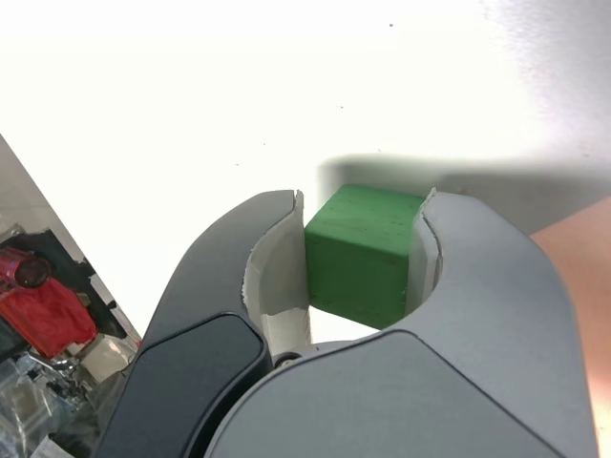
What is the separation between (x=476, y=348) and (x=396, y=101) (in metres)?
0.099

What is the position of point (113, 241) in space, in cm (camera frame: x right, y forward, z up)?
(-15.8, 30.9, -1.0)

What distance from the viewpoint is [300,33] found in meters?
0.137

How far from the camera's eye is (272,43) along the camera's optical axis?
144 millimetres

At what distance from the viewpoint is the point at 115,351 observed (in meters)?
3.377

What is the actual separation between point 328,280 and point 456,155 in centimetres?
6.5

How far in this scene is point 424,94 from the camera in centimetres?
12.8

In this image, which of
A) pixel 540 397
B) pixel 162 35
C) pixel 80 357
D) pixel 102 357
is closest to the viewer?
pixel 540 397

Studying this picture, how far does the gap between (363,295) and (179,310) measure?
63 millimetres

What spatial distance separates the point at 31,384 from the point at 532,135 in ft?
18.491

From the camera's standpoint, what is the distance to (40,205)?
2.267 meters

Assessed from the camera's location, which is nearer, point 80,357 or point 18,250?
point 18,250

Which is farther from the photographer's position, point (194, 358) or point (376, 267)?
point (376, 267)

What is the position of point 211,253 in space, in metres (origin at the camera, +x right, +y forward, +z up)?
(-0.022, 0.090, -0.006)

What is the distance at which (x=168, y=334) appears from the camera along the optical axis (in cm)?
7.2

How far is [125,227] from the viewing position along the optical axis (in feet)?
0.937

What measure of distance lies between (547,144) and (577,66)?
0.077 ft

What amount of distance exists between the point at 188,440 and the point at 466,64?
12.4 cm

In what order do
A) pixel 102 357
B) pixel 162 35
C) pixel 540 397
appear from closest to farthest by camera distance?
1. pixel 540 397
2. pixel 162 35
3. pixel 102 357

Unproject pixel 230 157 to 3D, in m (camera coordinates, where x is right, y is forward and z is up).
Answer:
(-0.037, 0.189, 0.036)

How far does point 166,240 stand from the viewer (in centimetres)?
26.6

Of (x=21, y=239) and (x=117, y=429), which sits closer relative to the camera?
(x=117, y=429)

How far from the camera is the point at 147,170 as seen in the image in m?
0.230
